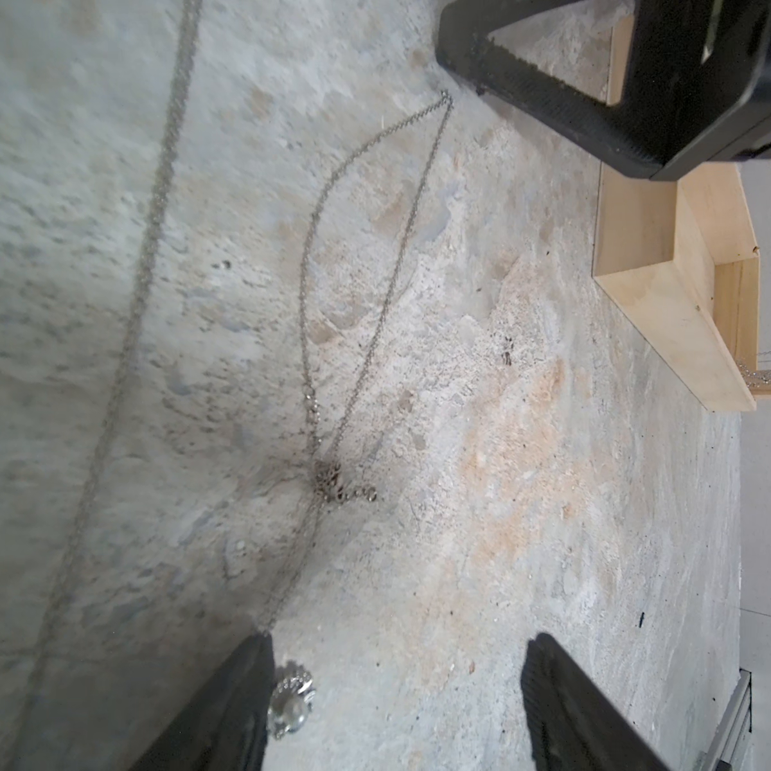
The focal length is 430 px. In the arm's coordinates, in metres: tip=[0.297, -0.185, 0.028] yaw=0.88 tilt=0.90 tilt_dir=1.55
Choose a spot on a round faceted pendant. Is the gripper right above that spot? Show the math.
Round faceted pendant: at (289, 697)
Where the gripper would land: (332, 614)
Error right in the picture ≈ -0.012 m
Error up in the picture ≈ -0.015 m
Picture right, in the arm's axes = (cos(yaw), sin(yaw)) = (cos(0.88), sin(0.88)) = (0.637, 0.771)
Picture up, in the arm's axes = (-sin(yaw), cos(yaw)) = (-0.771, 0.637)
Move = error right * picture right + error up * picture up = -0.012 * (0.637, 0.771) + (-0.015) * (-0.771, 0.637) = (0.004, -0.019) m
New position = tip + move = (0.297, -0.185) + (0.004, -0.019) = (0.301, -0.204) m
Length of the move = sqrt(0.004^2 + (-0.019)^2) = 0.019 m
Lined up (within 0.02 m)? 0.019 < 0.02, so yes
